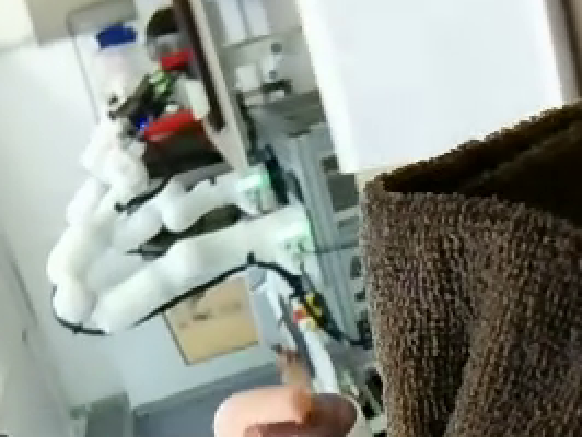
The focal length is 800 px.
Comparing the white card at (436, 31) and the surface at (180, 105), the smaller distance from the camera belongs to the white card at (436, 31).
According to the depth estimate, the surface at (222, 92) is 2.0 meters from the camera.
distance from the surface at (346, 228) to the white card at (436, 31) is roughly 1.8 meters
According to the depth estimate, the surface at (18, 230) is 5.6 meters from the camera.
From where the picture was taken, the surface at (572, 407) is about 0.1 meters away.
